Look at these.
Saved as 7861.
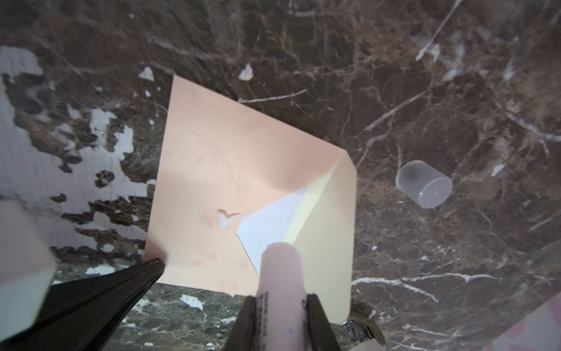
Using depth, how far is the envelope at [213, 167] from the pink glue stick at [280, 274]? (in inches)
Around 3.0 inches, point to point.
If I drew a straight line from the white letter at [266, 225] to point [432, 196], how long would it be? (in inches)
Best guess: 4.8 inches.
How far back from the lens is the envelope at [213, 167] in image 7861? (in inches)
Roughly 5.1 inches from the viewpoint.
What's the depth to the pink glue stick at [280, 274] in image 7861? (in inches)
It's roughly 3.6 inches from the lens.
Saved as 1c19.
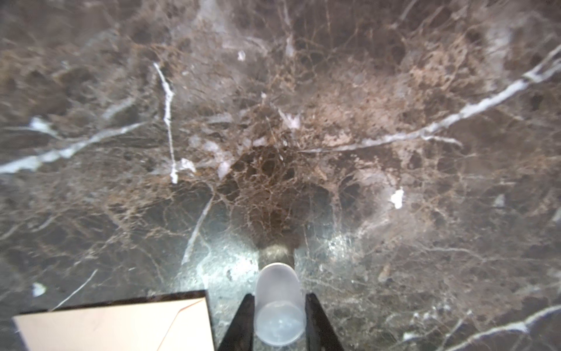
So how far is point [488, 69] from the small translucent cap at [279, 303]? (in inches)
6.2 inches
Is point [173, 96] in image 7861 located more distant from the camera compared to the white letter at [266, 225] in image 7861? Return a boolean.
False
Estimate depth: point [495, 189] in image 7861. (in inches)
Its depth is about 7.0 inches.
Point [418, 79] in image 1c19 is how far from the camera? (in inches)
Maybe 4.1 inches.
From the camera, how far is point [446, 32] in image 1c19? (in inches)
3.9 inches or so.
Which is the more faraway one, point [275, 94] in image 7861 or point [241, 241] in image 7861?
I think point [241, 241] in image 7861.
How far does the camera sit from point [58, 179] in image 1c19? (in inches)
The depth is 4.0 inches.
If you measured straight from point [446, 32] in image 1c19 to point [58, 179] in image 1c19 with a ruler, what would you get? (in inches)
roughly 8.4 inches
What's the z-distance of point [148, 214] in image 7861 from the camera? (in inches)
I'd estimate 5.6 inches.
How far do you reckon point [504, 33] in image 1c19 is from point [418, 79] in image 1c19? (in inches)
The distance is about 1.9 inches.
